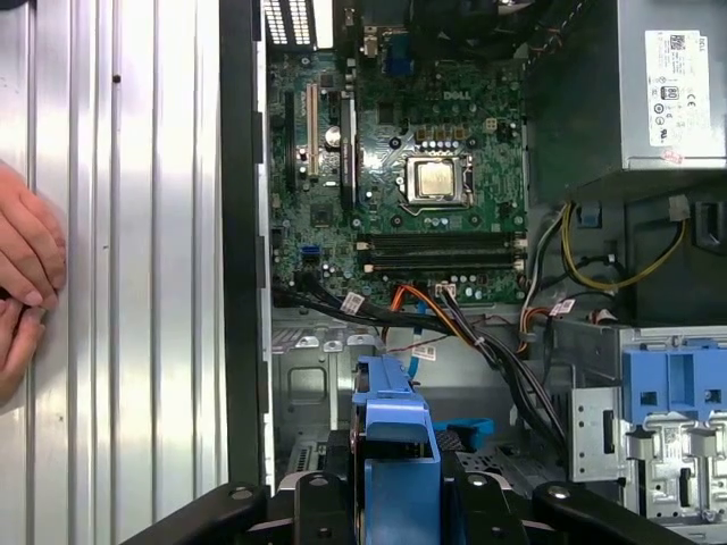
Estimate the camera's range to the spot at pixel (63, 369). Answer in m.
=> The depth of the spot at pixel (63, 369) is 0.435 m.
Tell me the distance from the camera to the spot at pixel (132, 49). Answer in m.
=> Along the camera's viewing axis, the spot at pixel (132, 49) is 0.450 m out.
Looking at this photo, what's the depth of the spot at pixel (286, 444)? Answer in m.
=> The camera is separated from the spot at pixel (286, 444) by 0.443 m.
